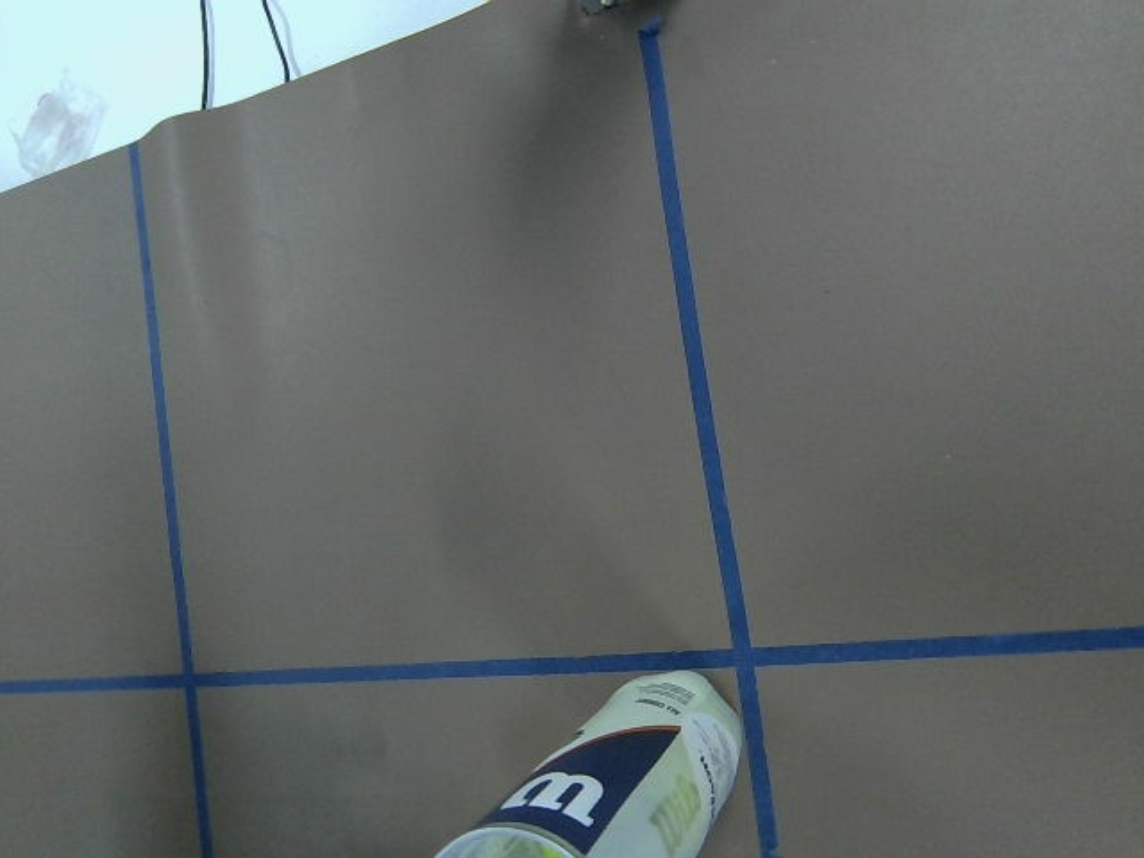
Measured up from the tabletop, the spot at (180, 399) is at 0.0 centimetres.
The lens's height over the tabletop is 45.0 centimetres.
